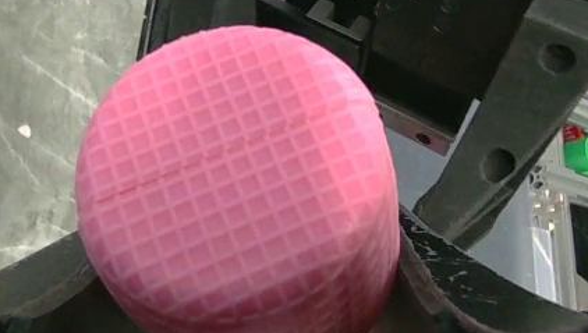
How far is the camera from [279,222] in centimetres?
8.2

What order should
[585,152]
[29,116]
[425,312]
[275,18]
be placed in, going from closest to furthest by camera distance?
[425,312]
[275,18]
[29,116]
[585,152]

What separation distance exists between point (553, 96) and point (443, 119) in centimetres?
6.3

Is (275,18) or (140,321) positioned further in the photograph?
(275,18)

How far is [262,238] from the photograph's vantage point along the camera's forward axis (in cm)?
8.1

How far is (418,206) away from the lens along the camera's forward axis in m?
0.170

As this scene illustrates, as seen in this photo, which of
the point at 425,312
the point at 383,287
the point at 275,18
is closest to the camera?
the point at 425,312

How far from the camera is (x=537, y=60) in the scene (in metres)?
0.142

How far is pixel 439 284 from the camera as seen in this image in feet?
0.277

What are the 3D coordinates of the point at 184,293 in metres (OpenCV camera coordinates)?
(-0.014, 0.016, 0.080)

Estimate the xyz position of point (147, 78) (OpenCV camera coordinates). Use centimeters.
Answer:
(-2.2, -1.3, 9.1)

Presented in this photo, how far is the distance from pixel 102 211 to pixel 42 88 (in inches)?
16.23

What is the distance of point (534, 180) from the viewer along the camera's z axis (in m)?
0.774

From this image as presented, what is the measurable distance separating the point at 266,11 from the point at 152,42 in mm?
338

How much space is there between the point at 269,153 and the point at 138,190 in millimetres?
19

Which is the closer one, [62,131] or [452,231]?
[452,231]

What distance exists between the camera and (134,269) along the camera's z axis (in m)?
0.082

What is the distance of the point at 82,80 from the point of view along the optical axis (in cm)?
47.5

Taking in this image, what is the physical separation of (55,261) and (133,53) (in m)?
0.436

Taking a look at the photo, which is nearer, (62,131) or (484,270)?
(484,270)

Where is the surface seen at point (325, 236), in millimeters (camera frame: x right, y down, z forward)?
(4, 9, 82)

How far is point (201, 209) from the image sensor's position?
0.271 ft
